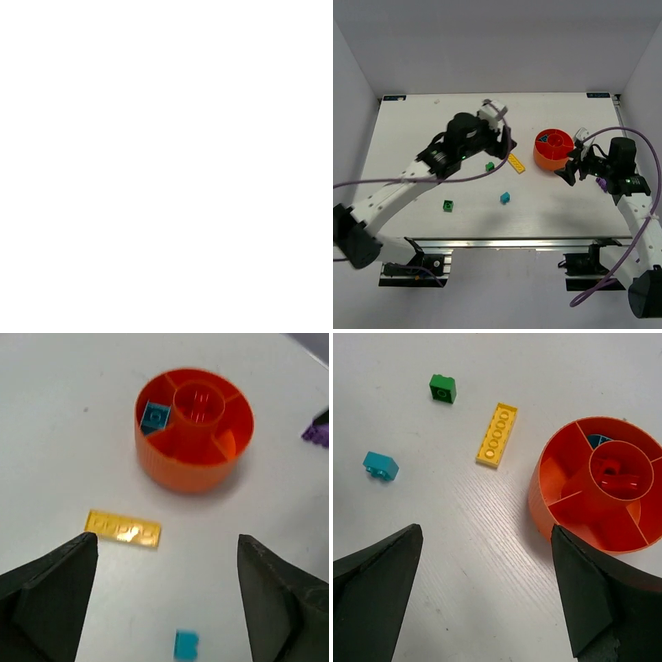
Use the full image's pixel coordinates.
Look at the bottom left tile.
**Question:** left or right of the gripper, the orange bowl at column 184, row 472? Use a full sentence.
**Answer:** For alignment with the orange bowl at column 184, row 472, the direction of travel is right.

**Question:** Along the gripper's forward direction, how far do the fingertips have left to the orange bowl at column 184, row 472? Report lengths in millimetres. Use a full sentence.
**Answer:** Along where the gripper points, the separation between its tips and the orange bowl at column 184, row 472 is 194 mm.

